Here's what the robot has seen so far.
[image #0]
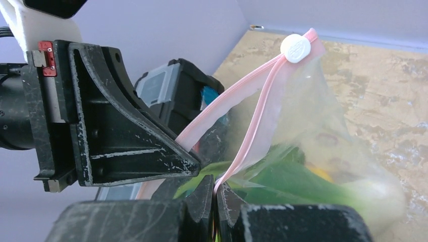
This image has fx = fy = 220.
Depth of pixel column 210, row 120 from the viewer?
0.166 m
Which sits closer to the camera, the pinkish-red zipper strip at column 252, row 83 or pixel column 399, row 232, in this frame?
the pinkish-red zipper strip at column 252, row 83
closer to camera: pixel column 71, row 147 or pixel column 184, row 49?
pixel column 71, row 147
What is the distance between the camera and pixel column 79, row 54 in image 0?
0.136 m
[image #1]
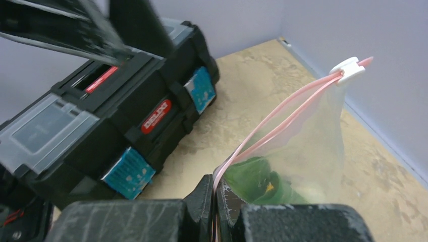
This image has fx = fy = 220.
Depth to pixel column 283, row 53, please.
0.677 m
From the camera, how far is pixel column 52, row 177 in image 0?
0.137 m
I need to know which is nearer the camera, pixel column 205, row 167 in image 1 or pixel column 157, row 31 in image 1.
pixel column 157, row 31 in image 1
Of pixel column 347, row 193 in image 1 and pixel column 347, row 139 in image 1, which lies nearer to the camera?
pixel column 347, row 193 in image 1
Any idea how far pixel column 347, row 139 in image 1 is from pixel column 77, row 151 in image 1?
0.504 m
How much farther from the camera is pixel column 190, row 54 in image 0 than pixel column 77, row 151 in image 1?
0.391 m
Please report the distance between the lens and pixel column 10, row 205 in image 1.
0.453 m
